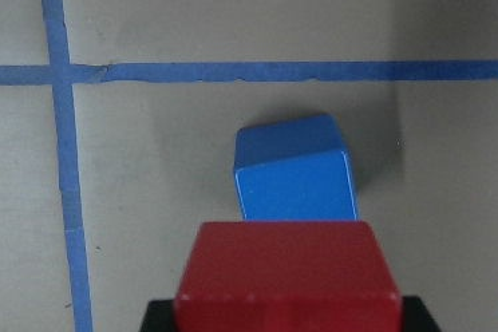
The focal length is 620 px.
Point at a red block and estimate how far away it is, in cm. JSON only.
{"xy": [289, 307], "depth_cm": 13.3}
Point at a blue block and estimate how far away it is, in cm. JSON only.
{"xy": [292, 163], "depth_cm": 26.2}
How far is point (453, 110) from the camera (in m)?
0.305
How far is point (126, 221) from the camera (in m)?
0.326
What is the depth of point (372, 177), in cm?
31.6
